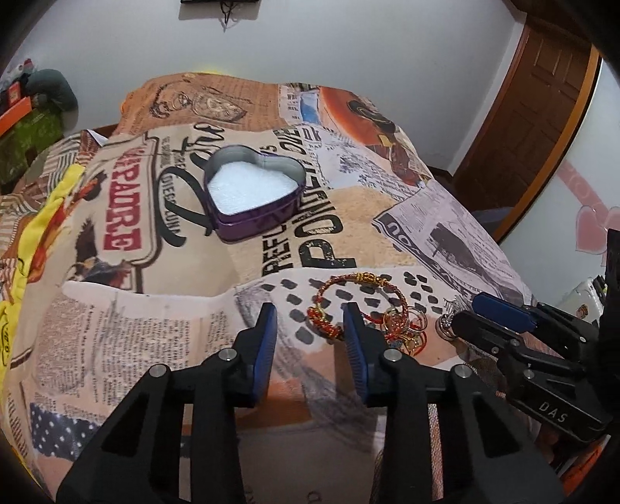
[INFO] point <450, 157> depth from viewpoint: 1.841 meters
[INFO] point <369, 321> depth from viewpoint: 0.145 meters
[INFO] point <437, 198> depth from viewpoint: 0.346 meters
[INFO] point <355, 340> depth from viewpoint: 0.091 meters
